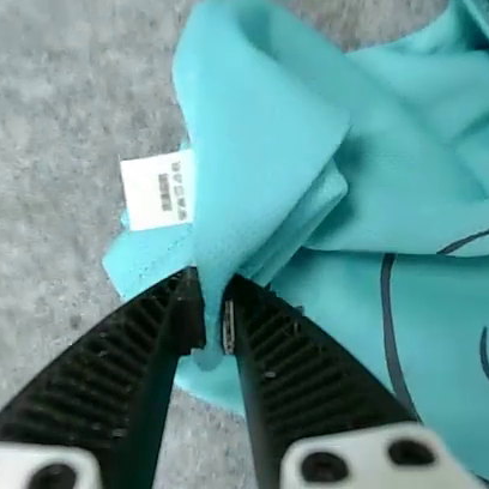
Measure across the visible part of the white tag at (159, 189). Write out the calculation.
Real size ≈ 1.9 cm
Opposite edges: (154, 156), (166, 226)
Size in pixels = √((166 - 154)² + (226 - 156)²) = 71 px
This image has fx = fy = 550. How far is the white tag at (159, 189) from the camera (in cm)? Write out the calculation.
Depth = focal length × real size / size in pixels = 550 × 1.9 / 71 = 14.7 cm
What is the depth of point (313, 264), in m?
0.140
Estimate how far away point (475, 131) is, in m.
0.137
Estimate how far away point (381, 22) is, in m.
0.145
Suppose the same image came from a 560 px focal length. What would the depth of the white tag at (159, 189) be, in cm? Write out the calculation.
Depth = focal length × real size / size in pixels = 560 × 1.9 / 71 = 15.0 cm
